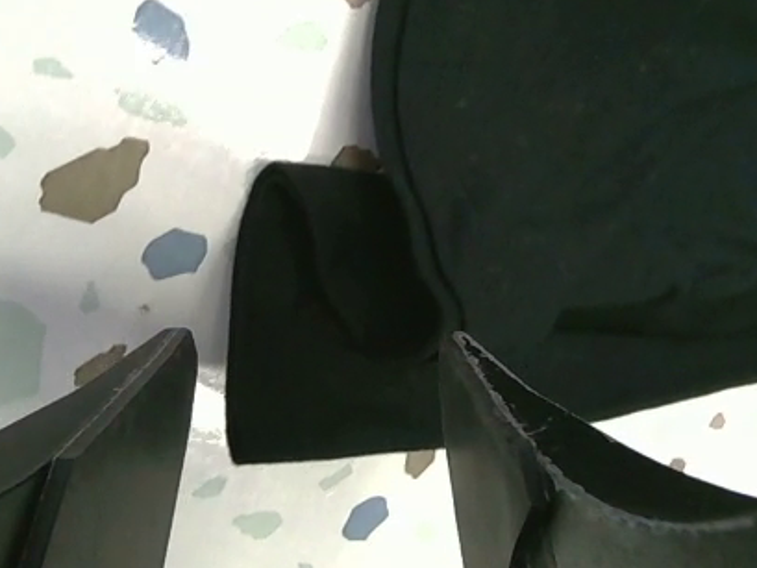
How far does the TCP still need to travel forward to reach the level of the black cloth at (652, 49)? 10.5 cm
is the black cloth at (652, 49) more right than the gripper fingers yes
